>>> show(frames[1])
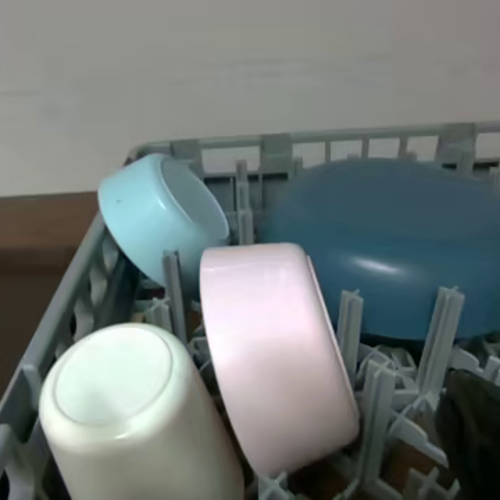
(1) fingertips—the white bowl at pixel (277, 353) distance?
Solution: 3.5 inches
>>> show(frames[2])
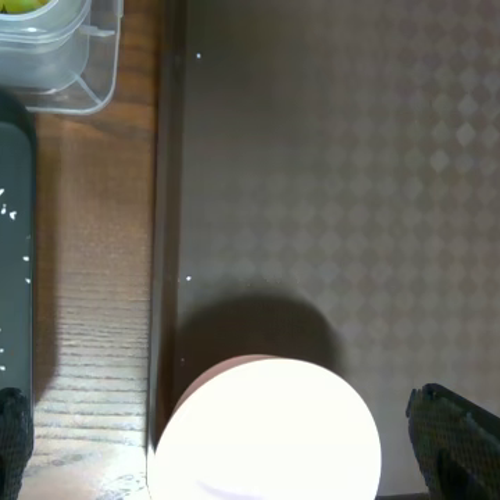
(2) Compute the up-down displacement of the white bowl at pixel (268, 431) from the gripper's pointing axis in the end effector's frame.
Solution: 4.2 inches down
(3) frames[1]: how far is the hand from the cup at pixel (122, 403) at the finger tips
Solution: 2.7 inches
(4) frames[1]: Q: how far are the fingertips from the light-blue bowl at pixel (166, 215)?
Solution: 9.3 inches
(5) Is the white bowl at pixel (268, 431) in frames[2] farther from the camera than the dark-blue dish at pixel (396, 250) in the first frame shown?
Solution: No
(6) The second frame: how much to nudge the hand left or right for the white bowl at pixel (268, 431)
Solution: 1.0 inches right
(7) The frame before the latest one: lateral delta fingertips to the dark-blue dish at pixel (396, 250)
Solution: 4.4 inches right
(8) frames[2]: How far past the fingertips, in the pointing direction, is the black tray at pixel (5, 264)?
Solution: 5.6 inches
